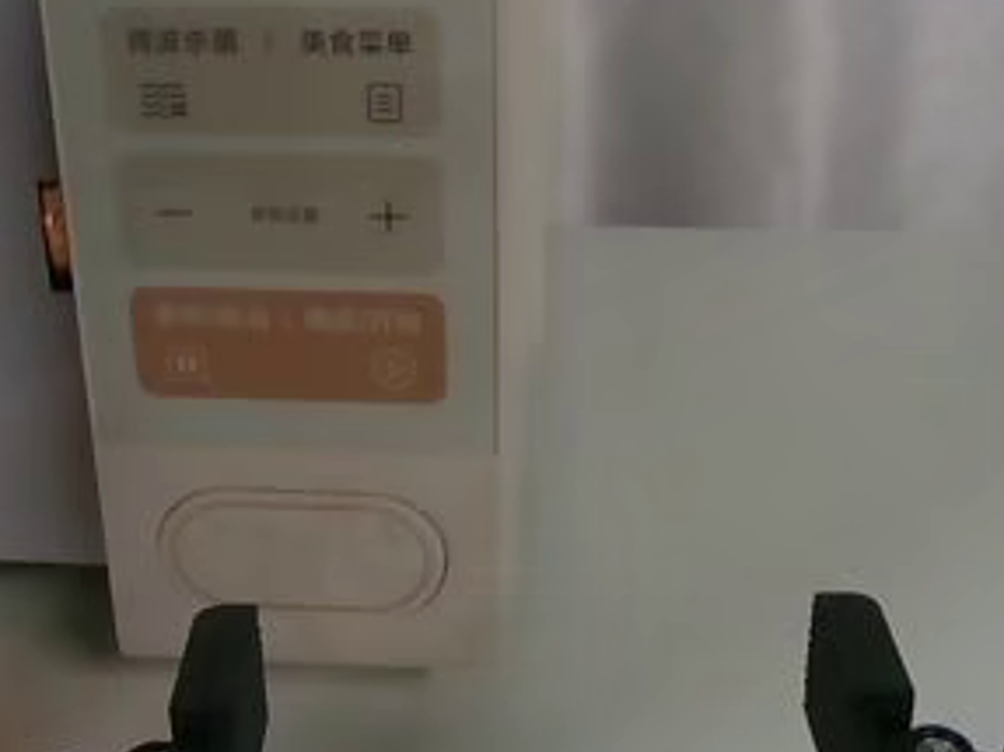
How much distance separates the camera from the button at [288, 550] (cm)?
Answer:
27.5cm or so.
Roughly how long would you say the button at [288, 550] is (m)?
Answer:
It's about 0.057m long.
